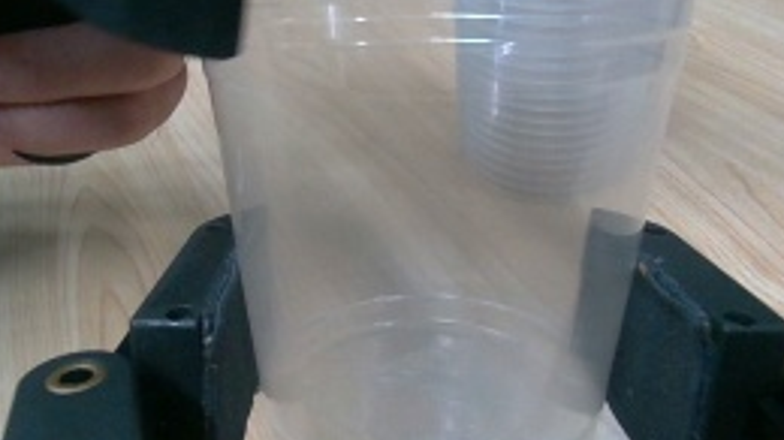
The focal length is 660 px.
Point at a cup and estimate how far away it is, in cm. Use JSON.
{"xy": [444, 88], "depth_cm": 6.3}
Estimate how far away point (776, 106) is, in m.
0.267
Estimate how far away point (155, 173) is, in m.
0.286
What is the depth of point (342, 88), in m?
0.064
